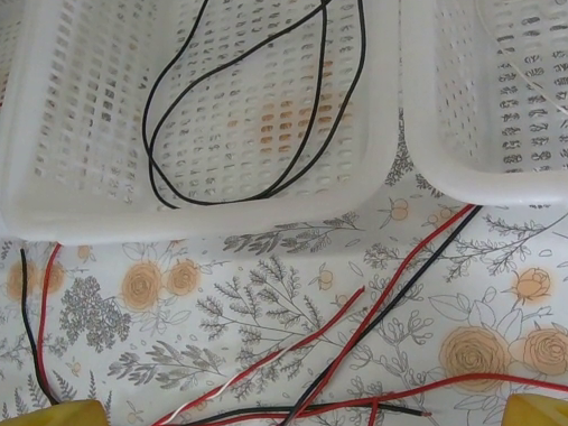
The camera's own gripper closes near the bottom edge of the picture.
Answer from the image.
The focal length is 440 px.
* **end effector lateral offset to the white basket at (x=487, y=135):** 0.121 m to the right
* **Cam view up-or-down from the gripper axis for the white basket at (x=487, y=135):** Up
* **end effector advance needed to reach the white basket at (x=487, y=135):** 0.213 m
